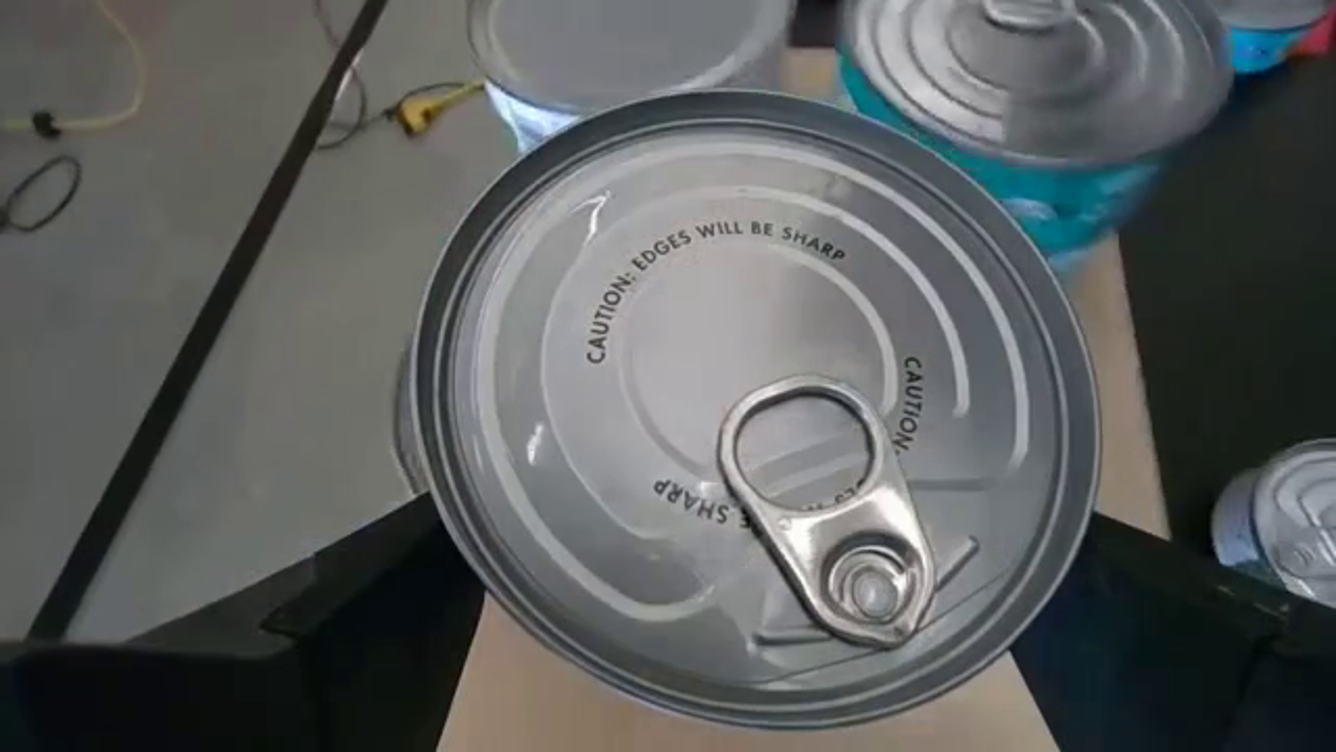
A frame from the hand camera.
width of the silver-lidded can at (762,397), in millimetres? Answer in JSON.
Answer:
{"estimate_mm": 83}
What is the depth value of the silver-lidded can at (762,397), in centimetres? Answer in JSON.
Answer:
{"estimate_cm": 8.0}
